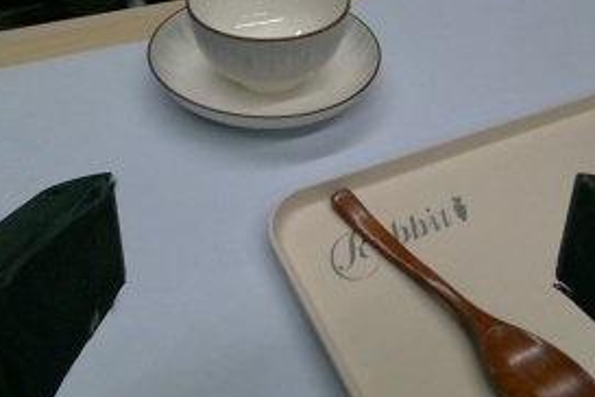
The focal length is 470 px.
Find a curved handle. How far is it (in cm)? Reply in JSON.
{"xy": [349, 208], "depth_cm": 29.2}
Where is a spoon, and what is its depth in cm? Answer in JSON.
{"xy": [550, 391], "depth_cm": 21.3}
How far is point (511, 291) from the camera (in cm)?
26.5
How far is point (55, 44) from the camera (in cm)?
44.9
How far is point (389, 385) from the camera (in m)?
0.226
